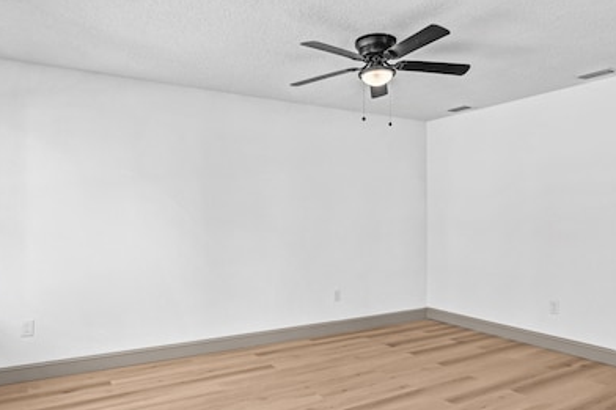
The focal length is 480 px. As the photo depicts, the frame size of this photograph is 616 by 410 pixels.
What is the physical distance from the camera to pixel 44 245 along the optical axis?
394cm

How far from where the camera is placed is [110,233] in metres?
4.19

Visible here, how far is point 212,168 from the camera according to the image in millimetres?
4685

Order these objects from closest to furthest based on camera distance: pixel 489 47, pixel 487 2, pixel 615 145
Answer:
pixel 487 2 < pixel 489 47 < pixel 615 145

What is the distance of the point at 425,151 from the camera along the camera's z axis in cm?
614

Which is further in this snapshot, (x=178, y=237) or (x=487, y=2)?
(x=178, y=237)

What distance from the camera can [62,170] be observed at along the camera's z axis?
402 centimetres

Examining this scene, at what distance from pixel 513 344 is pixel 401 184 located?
2235 millimetres

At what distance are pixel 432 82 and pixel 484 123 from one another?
1.39 meters

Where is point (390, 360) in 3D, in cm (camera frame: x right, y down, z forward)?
(76, 142, 429)

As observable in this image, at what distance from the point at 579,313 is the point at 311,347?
2.58 m

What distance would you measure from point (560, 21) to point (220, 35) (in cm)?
218

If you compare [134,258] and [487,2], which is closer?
[487,2]

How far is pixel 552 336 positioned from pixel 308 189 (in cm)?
289

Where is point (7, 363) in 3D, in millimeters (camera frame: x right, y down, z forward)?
(-2339, 1240, 3749)

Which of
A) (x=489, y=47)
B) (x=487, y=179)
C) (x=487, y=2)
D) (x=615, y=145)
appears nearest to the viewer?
(x=487, y=2)

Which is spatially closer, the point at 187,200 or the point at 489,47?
the point at 489,47

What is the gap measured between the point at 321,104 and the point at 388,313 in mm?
2576

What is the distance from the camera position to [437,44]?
134 inches

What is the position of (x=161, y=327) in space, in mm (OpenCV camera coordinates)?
(-1334, 1121, 4360)

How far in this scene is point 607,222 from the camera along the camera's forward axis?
4.23 meters

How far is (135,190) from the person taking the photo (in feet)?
14.1

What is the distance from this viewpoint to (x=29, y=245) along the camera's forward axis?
3.88 meters
